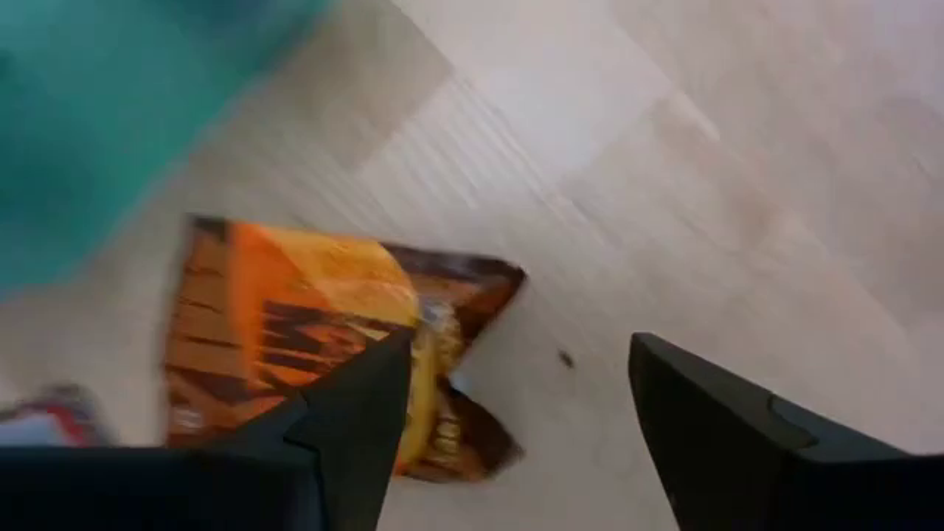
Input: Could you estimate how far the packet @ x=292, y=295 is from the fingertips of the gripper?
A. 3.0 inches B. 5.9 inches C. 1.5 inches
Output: A
